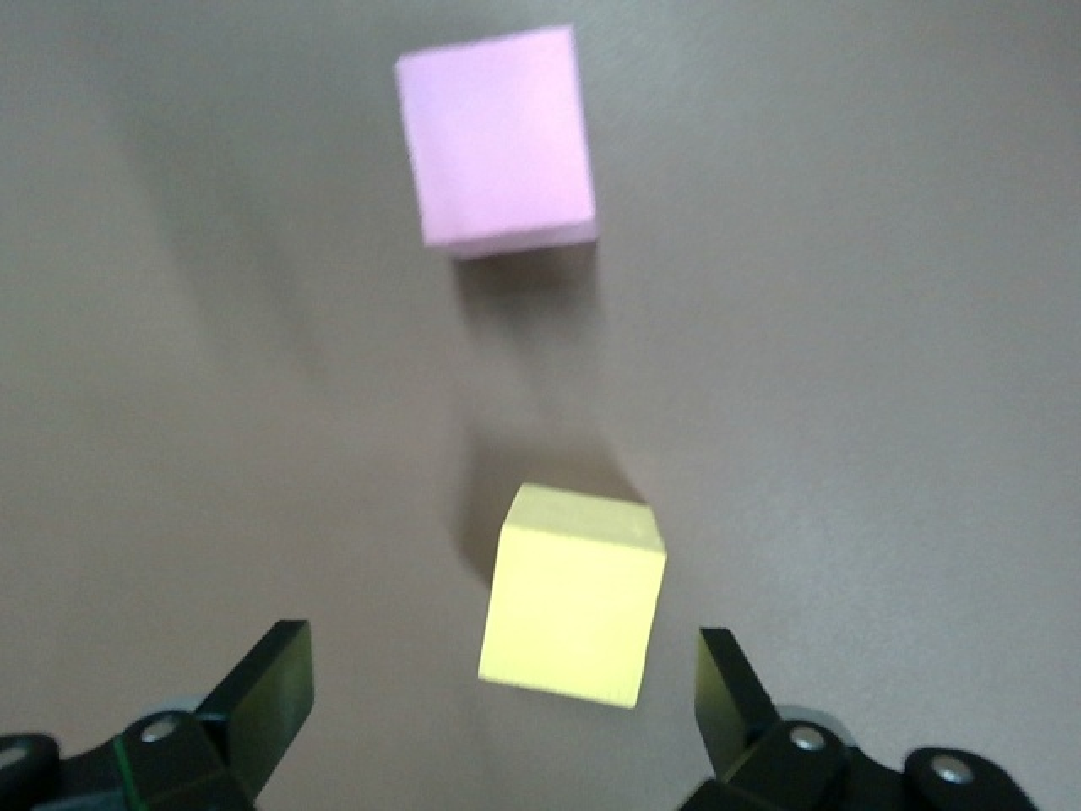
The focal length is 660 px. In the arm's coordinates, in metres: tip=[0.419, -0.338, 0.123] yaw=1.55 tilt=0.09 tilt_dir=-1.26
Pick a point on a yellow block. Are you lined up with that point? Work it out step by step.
Yellow block: at (580, 561)
Where the gripper would land: (532, 566)
Offset right in the picture: about 0.017 m
Offset up in the picture: about 0.001 m
Picture right, in the arm's axes = (cos(yaw), sin(yaw)) = (cos(1.55), sin(1.55)) = (0.021, 1.000)
Picture up, in the arm's axes = (-sin(yaw), cos(yaw)) = (-1.000, 0.021)
Move = offset right * picture right + offset up * picture up = 0.017 * (0.021, 1.000) + 0.001 * (-1.000, 0.021) = (-0.001, 0.017) m
Target = tip + move = (0.419, -0.338) + (-0.001, 0.017) = (0.418, -0.321) m
Length of the move = sqrt((-0.001)^2 + 0.017^2) = 0.017 m
Lined up (within 0.02 m)? 0.017 < 0.02, so yes
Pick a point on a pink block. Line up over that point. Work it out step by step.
Pink block: at (494, 119)
Where the gripper would land: (532, 566)
Offset right in the picture: about -0.010 m
Offset up in the picture: about 0.152 m
Picture right, in the arm's axes = (cos(yaw), sin(yaw)) = (cos(1.55), sin(1.55)) = (0.021, 1.000)
Picture up, in the arm's axes = (-sin(yaw), cos(yaw)) = (-1.000, 0.021)
Move = offset right * picture right + offset up * picture up = -0.010 * (0.021, 1.000) + 0.152 * (-1.000, 0.021) = (-0.152, -0.007) m
Target = tip + move = (0.419, -0.338) + (-0.152, -0.007) = (0.267, -0.345) m
Length of the move = sqrt((-0.152)^2 + (-0.007)^2) = 0.152 m
Already lined up (within 0.02 m)? 0.152 >= 0.02, so no
